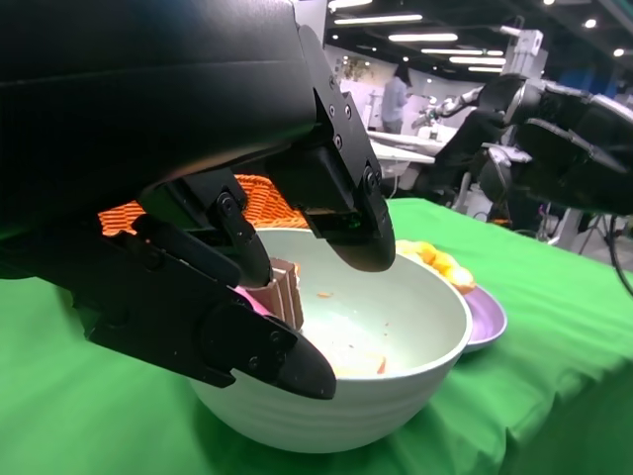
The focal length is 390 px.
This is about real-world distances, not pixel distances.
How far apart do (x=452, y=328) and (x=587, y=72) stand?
663.3 cm

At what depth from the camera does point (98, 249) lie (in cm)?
8.4

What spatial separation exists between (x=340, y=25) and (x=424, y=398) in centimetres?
597.0

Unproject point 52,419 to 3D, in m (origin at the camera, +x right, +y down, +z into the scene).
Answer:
(-0.165, 0.110, 0.233)

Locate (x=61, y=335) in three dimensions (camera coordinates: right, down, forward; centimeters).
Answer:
(-20.8, 7.8, 30.4)

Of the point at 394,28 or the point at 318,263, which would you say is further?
the point at 394,28

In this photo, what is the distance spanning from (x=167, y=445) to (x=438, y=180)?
2.091 m

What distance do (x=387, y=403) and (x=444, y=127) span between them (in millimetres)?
3045

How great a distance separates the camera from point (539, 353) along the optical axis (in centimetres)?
38.7

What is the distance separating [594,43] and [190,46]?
6.856 m

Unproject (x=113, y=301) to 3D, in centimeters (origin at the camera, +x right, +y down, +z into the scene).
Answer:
(-4.8, 1.4, 8.7)

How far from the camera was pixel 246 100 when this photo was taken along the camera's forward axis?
0.085m

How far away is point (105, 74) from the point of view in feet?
0.212

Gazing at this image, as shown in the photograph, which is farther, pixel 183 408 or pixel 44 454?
pixel 183 408

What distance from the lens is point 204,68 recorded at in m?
0.077

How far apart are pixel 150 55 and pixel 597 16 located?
270.69 inches

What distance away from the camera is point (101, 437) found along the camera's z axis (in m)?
0.227

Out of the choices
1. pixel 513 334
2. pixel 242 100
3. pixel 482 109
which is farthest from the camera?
pixel 482 109

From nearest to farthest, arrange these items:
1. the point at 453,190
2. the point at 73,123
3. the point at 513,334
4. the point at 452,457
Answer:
the point at 73,123 → the point at 452,457 → the point at 513,334 → the point at 453,190

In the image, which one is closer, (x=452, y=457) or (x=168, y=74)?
(x=168, y=74)

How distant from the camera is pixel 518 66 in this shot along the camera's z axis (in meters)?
2.535

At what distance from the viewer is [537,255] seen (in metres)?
0.699

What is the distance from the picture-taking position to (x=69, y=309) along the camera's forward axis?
1.105 feet
